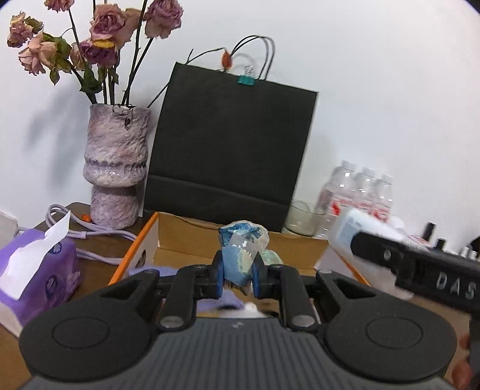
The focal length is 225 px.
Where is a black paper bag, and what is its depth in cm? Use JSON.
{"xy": [231, 144], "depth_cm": 36.0}
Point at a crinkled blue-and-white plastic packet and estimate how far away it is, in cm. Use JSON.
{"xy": [242, 250], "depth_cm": 12.7}
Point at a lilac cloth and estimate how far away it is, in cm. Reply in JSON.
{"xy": [228, 300], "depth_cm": 23.7}
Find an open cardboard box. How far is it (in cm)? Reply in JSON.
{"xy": [192, 237], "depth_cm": 38.0}
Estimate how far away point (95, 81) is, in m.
0.295
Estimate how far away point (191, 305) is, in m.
0.068
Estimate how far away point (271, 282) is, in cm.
9.7
